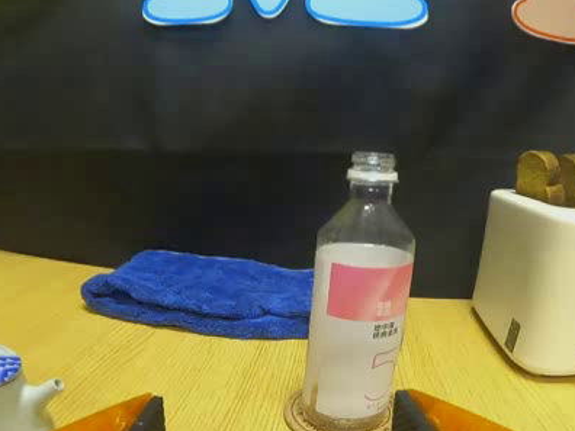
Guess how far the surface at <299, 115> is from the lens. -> 52.2 cm
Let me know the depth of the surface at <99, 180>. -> 55.4 cm
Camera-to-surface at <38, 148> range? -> 55.0 cm
